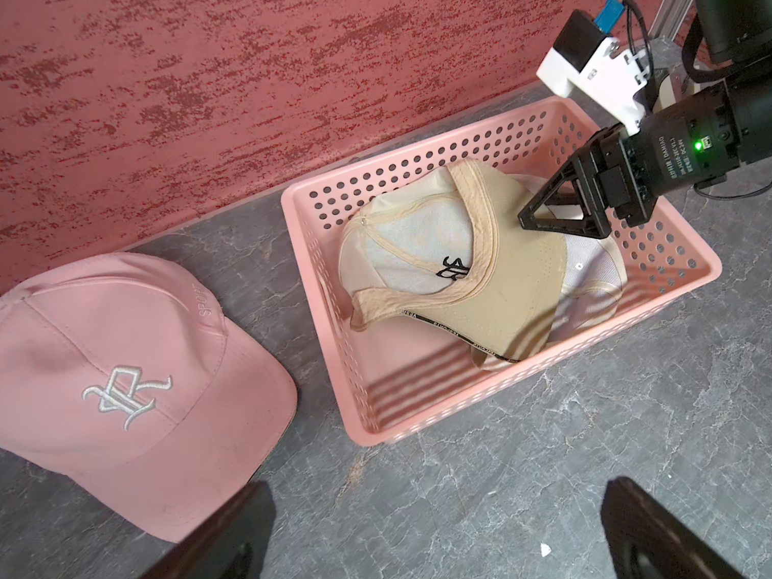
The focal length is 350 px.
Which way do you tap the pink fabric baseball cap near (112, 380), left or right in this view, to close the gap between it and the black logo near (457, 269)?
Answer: right
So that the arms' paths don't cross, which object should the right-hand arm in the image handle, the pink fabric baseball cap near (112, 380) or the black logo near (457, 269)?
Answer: the black logo
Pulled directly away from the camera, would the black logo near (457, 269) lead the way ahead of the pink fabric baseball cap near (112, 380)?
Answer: yes
